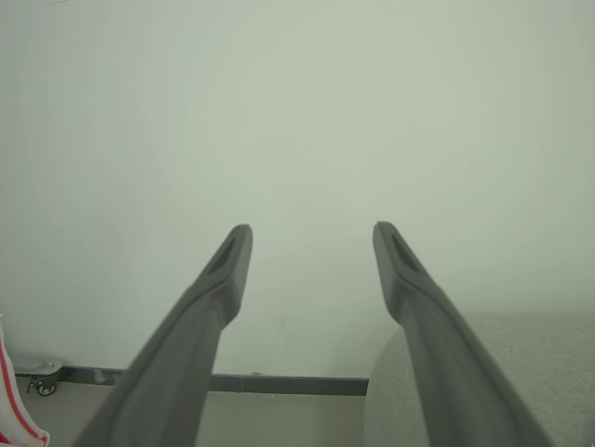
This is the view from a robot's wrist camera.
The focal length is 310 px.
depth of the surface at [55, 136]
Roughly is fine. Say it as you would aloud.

Twenty-six inches.

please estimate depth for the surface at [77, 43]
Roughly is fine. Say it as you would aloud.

Twenty-four inches.

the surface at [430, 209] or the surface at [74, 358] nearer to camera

The surface at [430, 209].

